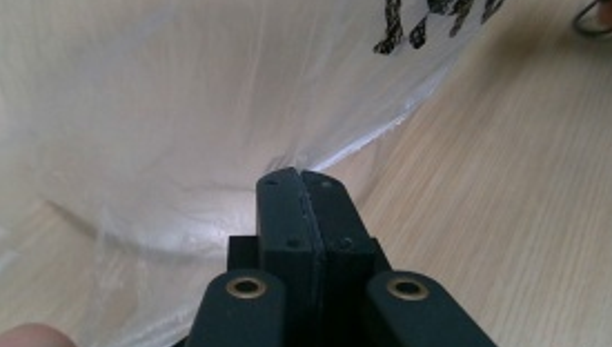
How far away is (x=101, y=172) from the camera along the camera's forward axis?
16.8 centimetres

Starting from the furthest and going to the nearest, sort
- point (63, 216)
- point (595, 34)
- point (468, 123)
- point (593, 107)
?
point (595, 34), point (593, 107), point (468, 123), point (63, 216)

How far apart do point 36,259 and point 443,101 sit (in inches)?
7.00

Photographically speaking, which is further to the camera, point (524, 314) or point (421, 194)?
point (421, 194)

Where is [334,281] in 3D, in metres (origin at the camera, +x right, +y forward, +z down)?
(0.004, 0.078, 0.017)

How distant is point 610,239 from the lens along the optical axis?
191 mm

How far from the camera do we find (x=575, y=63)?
0.268m

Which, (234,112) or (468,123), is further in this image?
(468,123)

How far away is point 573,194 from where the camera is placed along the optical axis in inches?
7.98

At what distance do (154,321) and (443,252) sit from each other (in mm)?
100

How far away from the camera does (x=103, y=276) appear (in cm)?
13.6

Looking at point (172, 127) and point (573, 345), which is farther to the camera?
point (172, 127)

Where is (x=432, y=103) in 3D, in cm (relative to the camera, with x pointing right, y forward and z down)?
(5.6, 22.3, -3.1)

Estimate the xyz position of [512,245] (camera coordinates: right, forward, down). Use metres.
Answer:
(0.073, 0.180, 0.026)

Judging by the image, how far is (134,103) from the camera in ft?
0.619

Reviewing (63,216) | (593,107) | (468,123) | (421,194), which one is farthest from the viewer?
(593,107)

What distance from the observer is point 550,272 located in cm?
17.6

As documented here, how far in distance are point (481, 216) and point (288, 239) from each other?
0.408 ft

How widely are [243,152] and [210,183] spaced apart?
20 millimetres

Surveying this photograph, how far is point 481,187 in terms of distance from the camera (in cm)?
19.5

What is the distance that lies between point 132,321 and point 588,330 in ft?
0.469

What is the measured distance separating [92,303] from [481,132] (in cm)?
17.0

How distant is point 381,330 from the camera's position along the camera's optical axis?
0.218 feet
